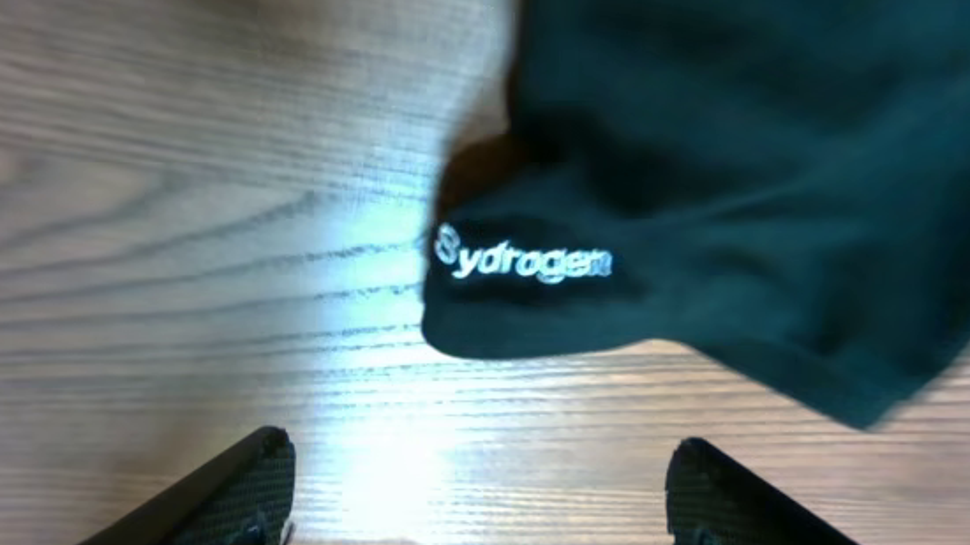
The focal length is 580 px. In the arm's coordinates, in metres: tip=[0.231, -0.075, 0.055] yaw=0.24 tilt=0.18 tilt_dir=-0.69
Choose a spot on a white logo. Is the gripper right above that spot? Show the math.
White logo: pixel (556, 265)
Where the gripper would land: (458, 265)
Error right in the picture ~ 0.026 m
Error up in the picture ~ -0.004 m
Picture right, in the arm's axes = (cos(yaw), sin(yaw)) = (cos(0.24), sin(0.24)) = (0.971, 0.238)
Picture up, in the arm's axes = (-sin(yaw), cos(yaw)) = (-0.238, 0.971)
Move = error right * picture right + error up * picture up = 0.026 * (0.971, 0.238) + (-0.004) * (-0.238, 0.971) = (0.026, 0.002) m
Goal = tip + move = (0.231, -0.075) + (0.026, 0.002) = (0.257, -0.073) m
Length of the move = sqrt(0.026**2 + 0.002**2) = 0.026 m
Lined up (within 0.02 m)? 0.026 >= 0.02, so no
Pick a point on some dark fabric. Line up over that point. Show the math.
Dark fabric: pixel (778, 89)
Where the gripper would land: (458, 265)
Error right in the picture ~ 0.067 m
Error up in the picture ~ 0.043 m
Picture right, in the arm's axes = (cos(yaw), sin(yaw)) = (cos(0.24), sin(0.24)) = (0.971, 0.238)
Picture up, in the arm's axes = (-sin(yaw), cos(yaw)) = (-0.238, 0.971)
Move = error right * picture right + error up * picture up = 0.067 * (0.971, 0.238) + 0.043 * (-0.238, 0.971) = (0.055, 0.058) m
Goal = tip + move = (0.231, -0.075) + (0.055, 0.058) = (0.286, -0.017) m
Length of the move = sqrt(0.055**2 + 0.058**2) = 0.080 m
Lined up before the move (within 0.02 m)? 0.080 >= 0.02, so no
